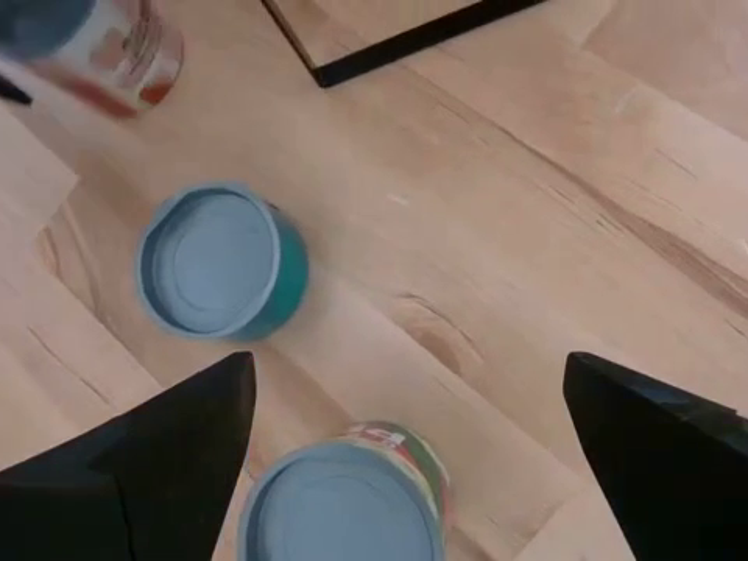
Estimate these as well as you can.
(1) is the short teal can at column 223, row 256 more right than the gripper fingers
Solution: no
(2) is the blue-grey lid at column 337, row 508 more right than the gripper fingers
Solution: no
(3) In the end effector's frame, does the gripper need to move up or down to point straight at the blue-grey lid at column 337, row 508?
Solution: down
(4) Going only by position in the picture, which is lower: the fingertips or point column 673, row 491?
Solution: point column 673, row 491
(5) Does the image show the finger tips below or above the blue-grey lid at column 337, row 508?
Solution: above
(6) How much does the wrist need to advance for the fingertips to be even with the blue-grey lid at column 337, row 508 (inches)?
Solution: ~1.1 inches
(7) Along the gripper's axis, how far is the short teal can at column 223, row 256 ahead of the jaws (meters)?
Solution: ~0.100 meters
